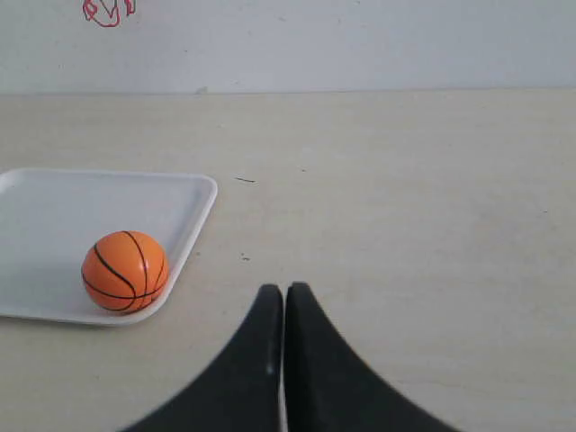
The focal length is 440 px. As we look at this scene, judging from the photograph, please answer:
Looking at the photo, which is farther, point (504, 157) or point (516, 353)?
point (504, 157)

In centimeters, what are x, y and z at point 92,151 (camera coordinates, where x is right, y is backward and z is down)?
(-24.4, -56.0, -5.8)

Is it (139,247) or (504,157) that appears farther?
(504,157)

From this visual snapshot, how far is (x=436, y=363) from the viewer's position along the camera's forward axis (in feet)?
0.961

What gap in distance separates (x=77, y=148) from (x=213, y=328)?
359 millimetres

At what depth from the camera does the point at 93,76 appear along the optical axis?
0.700 meters

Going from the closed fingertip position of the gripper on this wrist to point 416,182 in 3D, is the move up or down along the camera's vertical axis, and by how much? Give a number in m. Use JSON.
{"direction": "up", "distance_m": 0.048}

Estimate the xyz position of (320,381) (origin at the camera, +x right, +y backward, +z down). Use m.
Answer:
(0.006, -0.073, 0.030)

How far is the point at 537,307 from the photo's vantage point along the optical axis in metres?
0.324

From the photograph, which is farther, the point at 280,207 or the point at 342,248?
the point at 280,207

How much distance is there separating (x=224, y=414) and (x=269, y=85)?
64.3 centimetres

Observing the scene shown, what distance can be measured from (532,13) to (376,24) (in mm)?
195

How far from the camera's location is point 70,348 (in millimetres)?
321

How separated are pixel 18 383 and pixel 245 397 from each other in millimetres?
305

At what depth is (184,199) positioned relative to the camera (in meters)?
0.460

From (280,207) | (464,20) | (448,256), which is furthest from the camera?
(464,20)

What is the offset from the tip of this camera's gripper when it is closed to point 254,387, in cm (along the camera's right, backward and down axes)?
(-0.5, 5.0, -0.2)

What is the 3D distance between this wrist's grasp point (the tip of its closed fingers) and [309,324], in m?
0.028

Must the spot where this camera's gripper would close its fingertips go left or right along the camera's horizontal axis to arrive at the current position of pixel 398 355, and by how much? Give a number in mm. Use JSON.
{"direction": "right", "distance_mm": 76}

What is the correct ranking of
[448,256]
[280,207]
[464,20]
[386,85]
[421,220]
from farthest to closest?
[386,85], [464,20], [280,207], [421,220], [448,256]

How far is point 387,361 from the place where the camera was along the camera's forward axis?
0.974ft

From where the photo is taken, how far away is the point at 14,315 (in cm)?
34.3

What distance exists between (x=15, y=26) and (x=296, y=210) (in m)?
0.542

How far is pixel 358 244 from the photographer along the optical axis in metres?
0.389

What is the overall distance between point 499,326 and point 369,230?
13.0 cm

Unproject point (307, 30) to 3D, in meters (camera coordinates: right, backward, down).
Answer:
(0.029, -0.618, -0.233)

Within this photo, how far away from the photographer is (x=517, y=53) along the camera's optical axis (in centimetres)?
60.2
